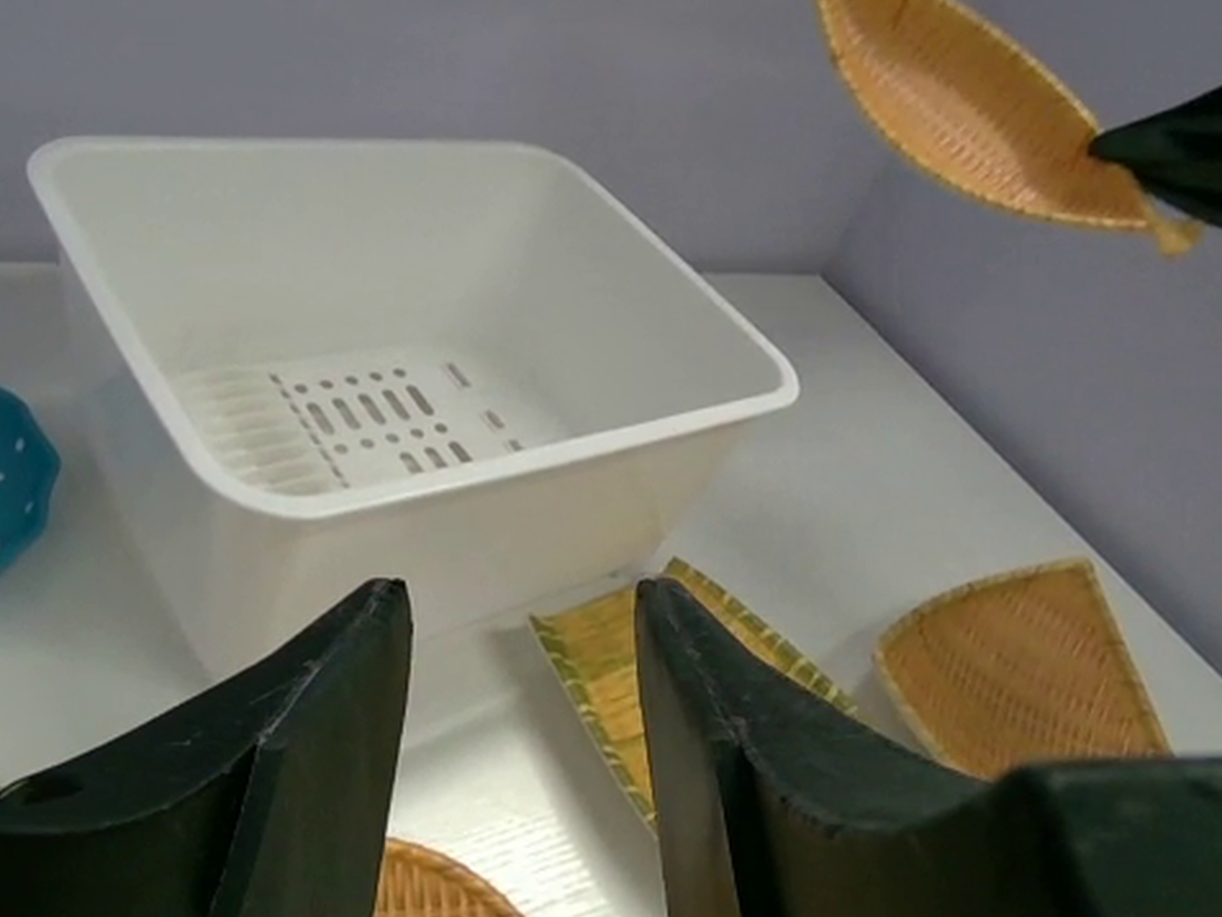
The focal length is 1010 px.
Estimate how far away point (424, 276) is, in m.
0.680
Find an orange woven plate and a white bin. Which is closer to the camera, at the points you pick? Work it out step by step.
Orange woven plate: pixel (951, 91), depth ≈ 57.0 cm
White bin: pixel (409, 360), depth ≈ 69.6 cm
Depths: 57.0 < 69.6
Answer: orange woven plate
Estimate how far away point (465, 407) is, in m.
0.679
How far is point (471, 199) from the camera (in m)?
0.662
